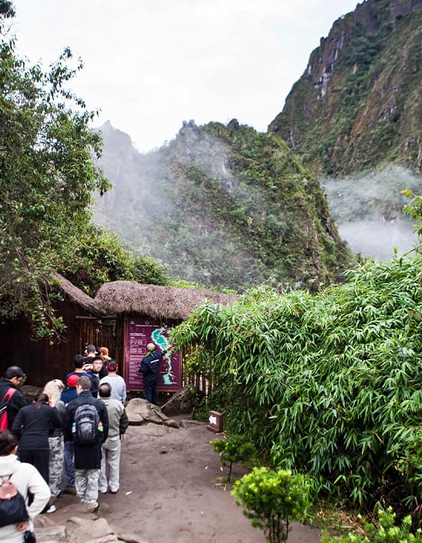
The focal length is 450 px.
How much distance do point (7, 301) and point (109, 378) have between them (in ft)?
13.3

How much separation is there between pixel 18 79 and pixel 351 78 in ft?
202

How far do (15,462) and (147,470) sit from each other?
3.64m

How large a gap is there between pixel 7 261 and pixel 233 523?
5274 millimetres

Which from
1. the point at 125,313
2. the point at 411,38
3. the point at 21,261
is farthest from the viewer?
the point at 411,38

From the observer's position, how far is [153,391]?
9033 mm

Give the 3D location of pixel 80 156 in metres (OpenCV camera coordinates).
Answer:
(-2.59, -2.28, 8.87)

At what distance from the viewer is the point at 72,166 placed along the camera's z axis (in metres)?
8.67

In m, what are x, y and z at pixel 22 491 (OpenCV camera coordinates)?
(-1.18, 1.38, 2.72)

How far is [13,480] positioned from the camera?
272 centimetres

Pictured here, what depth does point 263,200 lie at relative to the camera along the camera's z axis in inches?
1077

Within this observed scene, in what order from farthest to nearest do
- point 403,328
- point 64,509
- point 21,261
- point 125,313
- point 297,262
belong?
point 297,262
point 125,313
point 21,261
point 403,328
point 64,509

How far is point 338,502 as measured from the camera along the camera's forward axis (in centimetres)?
493

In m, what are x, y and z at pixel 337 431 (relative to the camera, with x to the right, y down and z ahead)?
(1.38, 1.75, 4.85)

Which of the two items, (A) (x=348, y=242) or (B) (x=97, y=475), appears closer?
(B) (x=97, y=475)

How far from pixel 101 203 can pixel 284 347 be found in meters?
25.8

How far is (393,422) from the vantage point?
4411 mm

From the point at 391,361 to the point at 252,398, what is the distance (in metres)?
1.92

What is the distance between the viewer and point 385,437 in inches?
182

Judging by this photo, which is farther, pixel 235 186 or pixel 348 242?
pixel 348 242

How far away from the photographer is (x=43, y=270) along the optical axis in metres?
8.05

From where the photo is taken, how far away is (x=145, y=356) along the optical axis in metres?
9.03

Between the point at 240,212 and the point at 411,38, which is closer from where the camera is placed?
the point at 240,212
